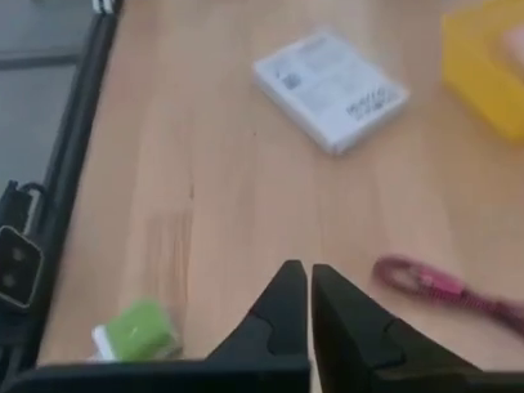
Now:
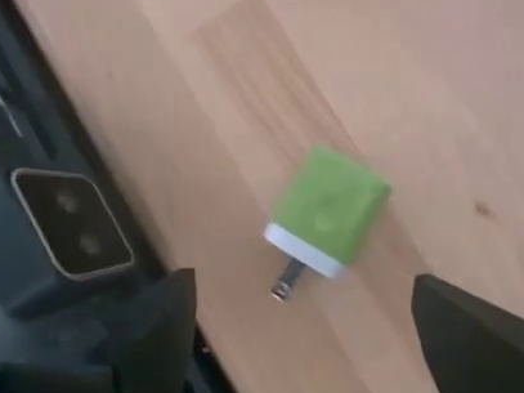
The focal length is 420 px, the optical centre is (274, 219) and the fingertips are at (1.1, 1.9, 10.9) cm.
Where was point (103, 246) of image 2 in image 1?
[15, 285]
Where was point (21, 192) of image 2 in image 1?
out of view
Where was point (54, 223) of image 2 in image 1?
[1, 259]
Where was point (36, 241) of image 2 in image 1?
out of view
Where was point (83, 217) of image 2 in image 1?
[19, 264]
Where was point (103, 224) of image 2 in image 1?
[26, 276]
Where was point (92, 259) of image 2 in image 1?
[3, 286]
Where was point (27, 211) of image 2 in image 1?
out of view
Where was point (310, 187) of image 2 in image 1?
[133, 316]
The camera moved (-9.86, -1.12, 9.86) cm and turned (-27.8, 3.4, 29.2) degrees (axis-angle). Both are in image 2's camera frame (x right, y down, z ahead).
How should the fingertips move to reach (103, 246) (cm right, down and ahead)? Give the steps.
In image 1: (15, 285)
Lens distortion: small
Without the rotation = (15, 285) rotated by (27.8, -3.4, -29.2) degrees = (4, 213)
Parallax in x = 4 − 103 = -99 px
Pixels from centre = 4 − 274 = -270 px
Depth = (focal length × move right − pixels from centre × move ahead) / parallax = (420 × (-9.86) − (-270) × 9.86) / (-99) = (-4141.2 − (-2662.2)) / (-99) = -1479 / (-99) = 14.9 cm
Right of the camera = (x − centre x) × depth / focal length = (103 − 274) × 14.9 / 420 = -6.1 cm
Down from the camera = (y − centre y) × depth / focal length = (246 − 219) × 14.9 / 420 = 1.0 cm
Offset = (right, down, depth) − fingertips = (-6.1, 1.0, 14.9) − (1.1, 1.9, 10.9) = (-7.2, -0.9, 4.0) cm
Between the fingers? no
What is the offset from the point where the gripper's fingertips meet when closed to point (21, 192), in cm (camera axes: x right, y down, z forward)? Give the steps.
In image 1: out of view, so can't triangulate
Depth ≈ 13.2 cm
Right of the camera ≈ -8.1 cm
Down from the camera ≈ -0.8 cm
Offset = (right, down, depth) − fingertips = (-8.1, -0.8, 13.2) − (1.1, 1.9, 10.9) = (-9.2, -2.7, 2.3) cm
Between the fingers? no
